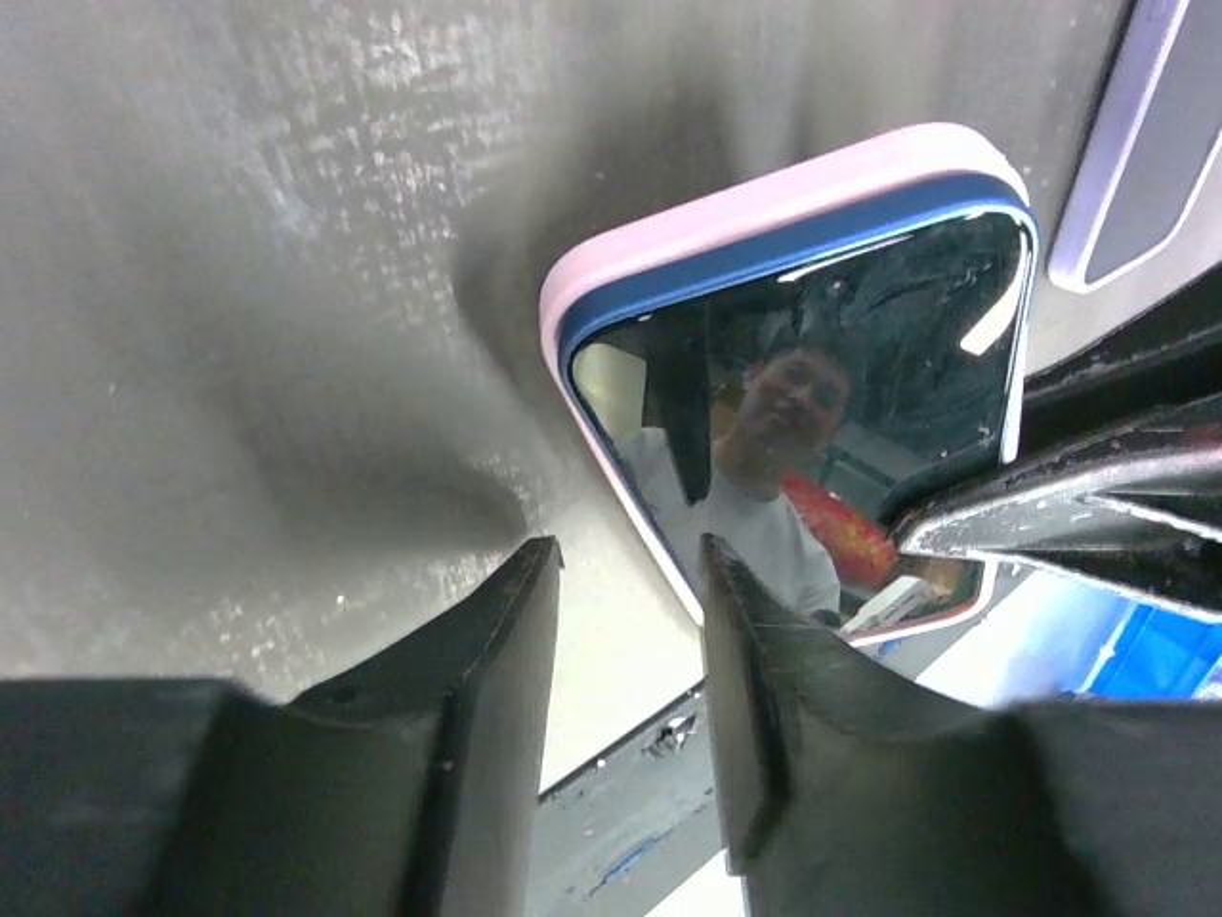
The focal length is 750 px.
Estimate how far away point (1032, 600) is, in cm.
47.5
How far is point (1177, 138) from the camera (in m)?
0.232
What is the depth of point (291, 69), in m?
0.087
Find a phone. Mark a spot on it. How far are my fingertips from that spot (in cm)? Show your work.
Where the fingertips would meet: pixel (625, 556), depth ≈ 14.9 cm
Phone: pixel (783, 354), depth ≈ 11.5 cm
Forward = object depth − fingertip depth = 11.5 − 14.9 = -3.4 cm
Right of the fingertips ≈ 2.4 cm
Down from the fingertips ≈ -3.5 cm
Total distance = √(forward² + right² + down²) = √((-3.4)² + 2.4² + (-3.5)²) = 5.4 cm
